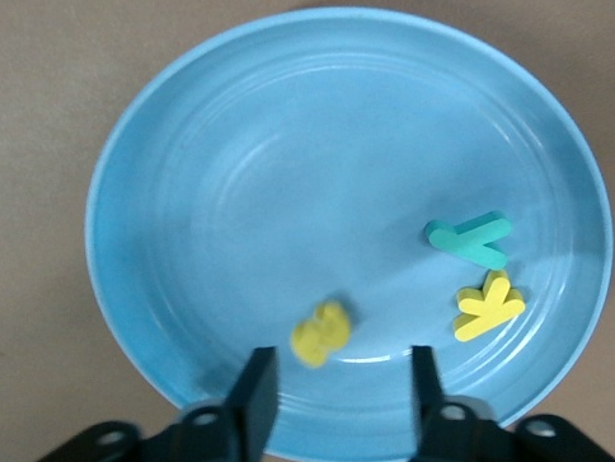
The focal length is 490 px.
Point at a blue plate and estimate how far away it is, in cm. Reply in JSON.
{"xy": [271, 181], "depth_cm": 19.4}
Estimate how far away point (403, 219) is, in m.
0.201
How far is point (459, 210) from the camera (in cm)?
19.9
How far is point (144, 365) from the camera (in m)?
0.203
